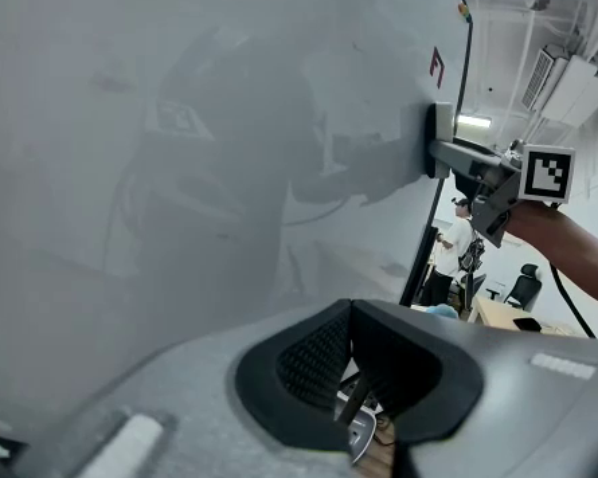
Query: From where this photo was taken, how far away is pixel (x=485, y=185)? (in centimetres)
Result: 19.7 cm.
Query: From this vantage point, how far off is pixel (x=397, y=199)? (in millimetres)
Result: 250 mm.
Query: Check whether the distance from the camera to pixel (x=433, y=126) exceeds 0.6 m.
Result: No.
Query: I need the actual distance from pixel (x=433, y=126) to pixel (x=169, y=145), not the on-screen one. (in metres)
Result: 0.317 m.
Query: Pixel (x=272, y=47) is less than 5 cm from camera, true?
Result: No.
